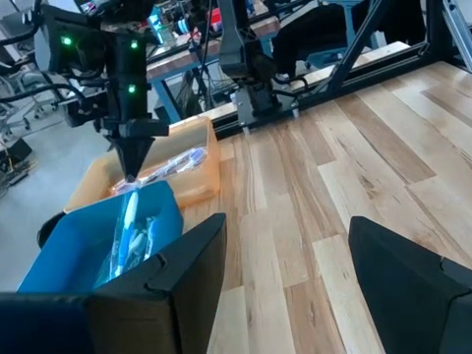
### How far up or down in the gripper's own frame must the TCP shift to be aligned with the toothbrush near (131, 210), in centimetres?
15.6 centimeters down.

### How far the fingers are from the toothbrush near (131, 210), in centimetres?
43.2 centimeters.

